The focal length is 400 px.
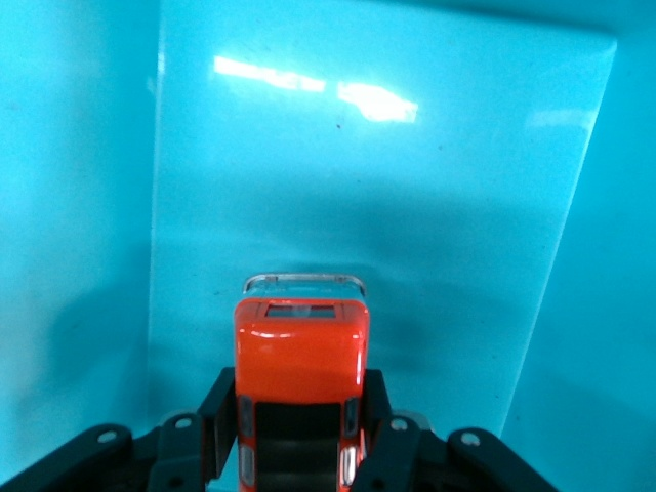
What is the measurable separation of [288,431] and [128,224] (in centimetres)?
12.9

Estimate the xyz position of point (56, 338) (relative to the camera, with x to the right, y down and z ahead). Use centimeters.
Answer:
(-11.1, 3.7, 15.9)

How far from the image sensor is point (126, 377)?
8.48 inches

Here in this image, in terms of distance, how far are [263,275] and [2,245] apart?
0.111m

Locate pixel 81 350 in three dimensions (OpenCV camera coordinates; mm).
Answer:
(-111, 46, 175)

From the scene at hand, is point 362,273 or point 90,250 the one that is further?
point 362,273

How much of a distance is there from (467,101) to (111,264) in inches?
7.41

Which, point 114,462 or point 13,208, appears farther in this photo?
point 13,208

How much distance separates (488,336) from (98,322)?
0.201 m

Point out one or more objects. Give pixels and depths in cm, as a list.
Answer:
- bus [301,359]: 12.6 cm
- box [388,205]: 20.6 cm

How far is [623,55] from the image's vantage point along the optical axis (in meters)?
0.181

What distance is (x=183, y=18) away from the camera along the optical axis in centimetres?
18.9

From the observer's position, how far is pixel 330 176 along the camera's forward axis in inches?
8.04

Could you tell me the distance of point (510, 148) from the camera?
197 mm

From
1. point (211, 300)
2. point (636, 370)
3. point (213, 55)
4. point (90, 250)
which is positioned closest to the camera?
point (636, 370)

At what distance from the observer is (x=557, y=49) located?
18.6 centimetres

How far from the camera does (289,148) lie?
0.201m

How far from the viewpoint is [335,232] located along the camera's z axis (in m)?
0.211
